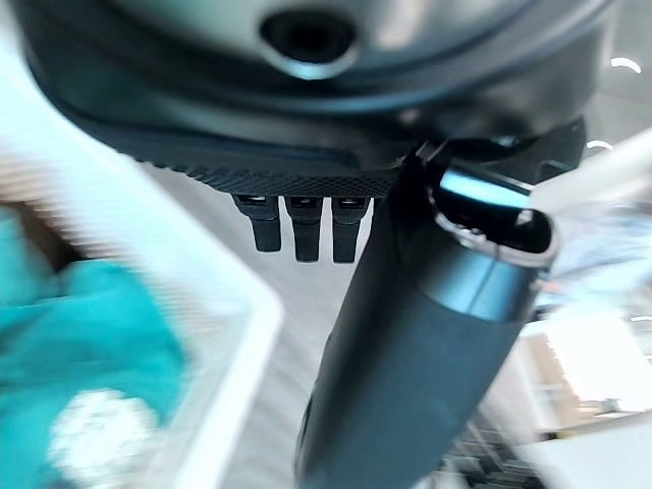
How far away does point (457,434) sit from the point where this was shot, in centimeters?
8.2 cm
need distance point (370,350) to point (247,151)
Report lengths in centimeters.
5.2 cm
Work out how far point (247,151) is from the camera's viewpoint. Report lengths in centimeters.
5.9 cm
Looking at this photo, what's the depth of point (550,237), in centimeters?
6.1 cm
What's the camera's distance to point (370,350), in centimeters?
7.4 cm
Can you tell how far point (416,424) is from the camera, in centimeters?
7.9 cm
